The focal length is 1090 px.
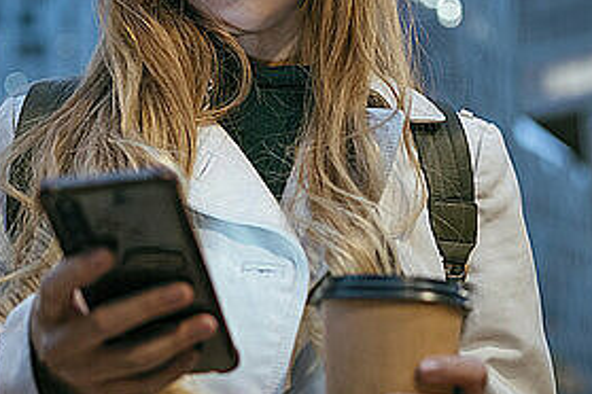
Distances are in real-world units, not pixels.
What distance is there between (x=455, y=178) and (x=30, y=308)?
21.4 inches

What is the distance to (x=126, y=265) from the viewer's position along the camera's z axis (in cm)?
75

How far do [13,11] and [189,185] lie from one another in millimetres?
11775

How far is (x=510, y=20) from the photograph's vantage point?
24.7m

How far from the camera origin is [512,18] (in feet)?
83.0

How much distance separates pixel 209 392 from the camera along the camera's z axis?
1.05 m

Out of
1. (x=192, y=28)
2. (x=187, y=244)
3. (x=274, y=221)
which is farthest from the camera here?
(x=192, y=28)

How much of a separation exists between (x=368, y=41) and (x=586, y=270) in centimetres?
3267

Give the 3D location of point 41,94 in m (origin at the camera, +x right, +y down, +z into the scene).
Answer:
(-0.30, -0.12, 1.28)

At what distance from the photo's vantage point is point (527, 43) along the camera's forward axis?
26765mm

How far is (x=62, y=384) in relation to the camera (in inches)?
34.9

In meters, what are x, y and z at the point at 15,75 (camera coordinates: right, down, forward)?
(-3.16, -1.38, 12.24)

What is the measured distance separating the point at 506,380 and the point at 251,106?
453mm

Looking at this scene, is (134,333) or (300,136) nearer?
(134,333)

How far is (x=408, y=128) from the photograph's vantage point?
4.11 ft

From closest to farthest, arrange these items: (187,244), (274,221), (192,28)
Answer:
(187,244)
(274,221)
(192,28)

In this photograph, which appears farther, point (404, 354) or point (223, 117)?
point (223, 117)

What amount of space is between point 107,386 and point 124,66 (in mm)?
528

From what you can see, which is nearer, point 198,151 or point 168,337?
point 168,337

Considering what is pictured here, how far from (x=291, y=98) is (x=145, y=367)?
2.06ft

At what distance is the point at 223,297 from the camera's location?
1071 millimetres

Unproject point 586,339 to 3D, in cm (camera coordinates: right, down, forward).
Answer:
(905, 445, 3400)

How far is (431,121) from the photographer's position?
1288mm
